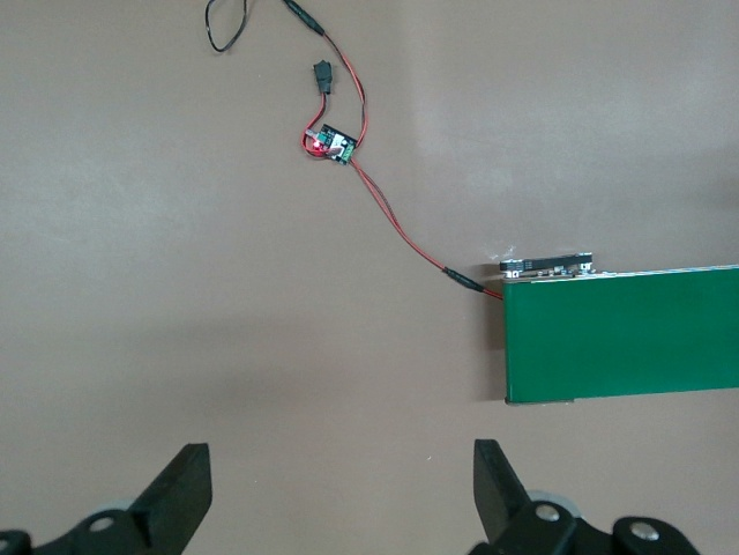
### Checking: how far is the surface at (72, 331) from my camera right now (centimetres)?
roughly 62 cm

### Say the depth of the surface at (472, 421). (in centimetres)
roughly 62 cm

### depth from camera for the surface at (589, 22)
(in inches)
roughly 22 in

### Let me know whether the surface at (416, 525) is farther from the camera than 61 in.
nope

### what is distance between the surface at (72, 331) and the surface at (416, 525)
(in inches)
roughly 22 in

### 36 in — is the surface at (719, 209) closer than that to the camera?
yep

